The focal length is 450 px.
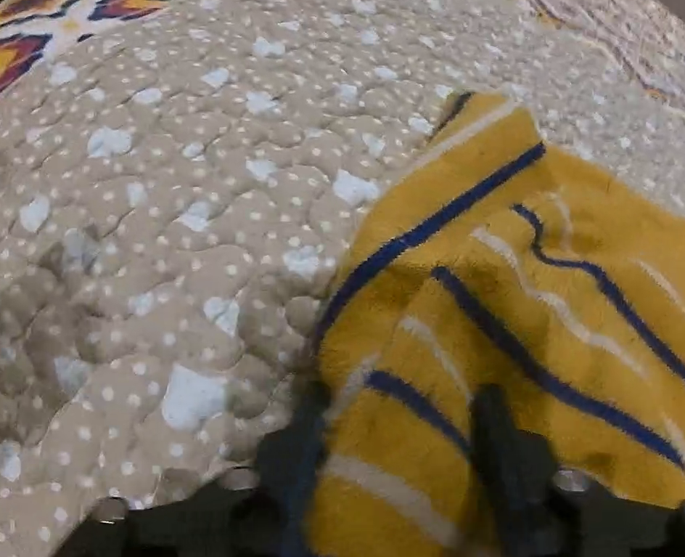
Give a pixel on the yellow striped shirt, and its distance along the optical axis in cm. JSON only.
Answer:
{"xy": [561, 287], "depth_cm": 12.9}

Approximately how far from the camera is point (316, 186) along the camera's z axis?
162mm

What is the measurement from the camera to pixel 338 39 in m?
0.221

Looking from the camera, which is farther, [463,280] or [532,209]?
[532,209]

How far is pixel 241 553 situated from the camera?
0.064 meters

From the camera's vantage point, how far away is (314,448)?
90mm

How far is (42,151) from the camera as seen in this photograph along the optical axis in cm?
13.8

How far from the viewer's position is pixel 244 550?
0.065 meters

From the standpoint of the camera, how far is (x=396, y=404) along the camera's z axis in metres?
0.097

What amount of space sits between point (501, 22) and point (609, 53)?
0.193 m

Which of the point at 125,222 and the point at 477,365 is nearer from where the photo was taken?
the point at 477,365

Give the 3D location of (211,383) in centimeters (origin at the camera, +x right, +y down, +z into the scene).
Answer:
(-3.7, 2.9, 11.8)

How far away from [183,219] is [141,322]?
0.039 meters

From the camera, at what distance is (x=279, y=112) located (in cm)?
17.8

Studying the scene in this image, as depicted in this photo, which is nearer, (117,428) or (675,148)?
(117,428)

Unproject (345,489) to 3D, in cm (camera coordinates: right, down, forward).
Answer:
(0.0, 4.4, 8.7)

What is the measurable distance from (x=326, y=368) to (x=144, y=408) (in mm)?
51

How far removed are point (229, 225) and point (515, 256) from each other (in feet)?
0.302
